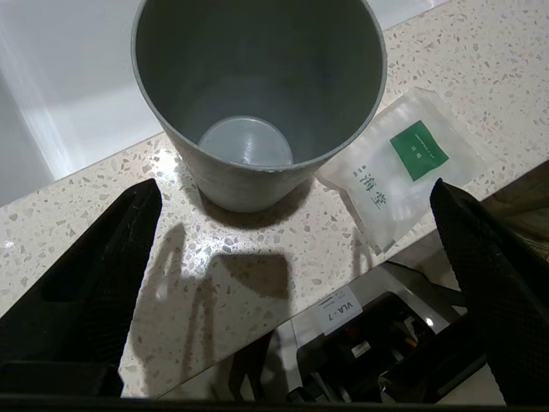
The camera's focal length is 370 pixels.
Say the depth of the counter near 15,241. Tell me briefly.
The counter near 15,241 sits 192 millimetres from the camera.
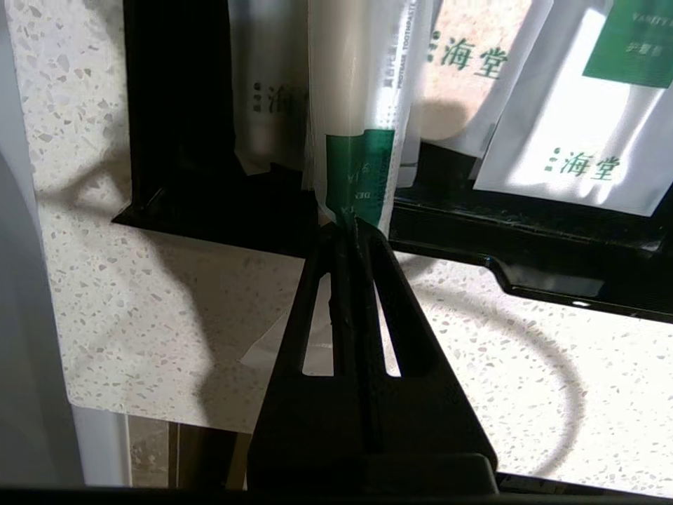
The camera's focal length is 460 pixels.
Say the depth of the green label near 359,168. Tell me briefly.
The green label near 359,168 sits 131 millimetres from the camera.
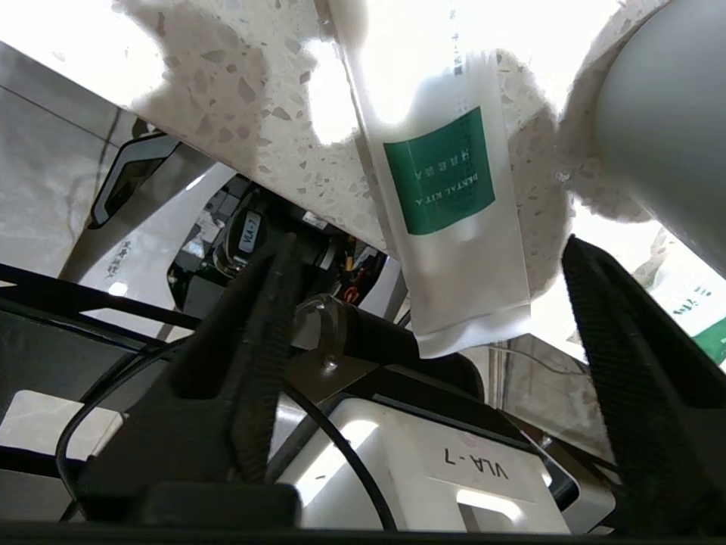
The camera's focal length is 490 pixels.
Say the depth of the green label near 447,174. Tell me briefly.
The green label near 447,174 sits 128 millimetres from the camera.
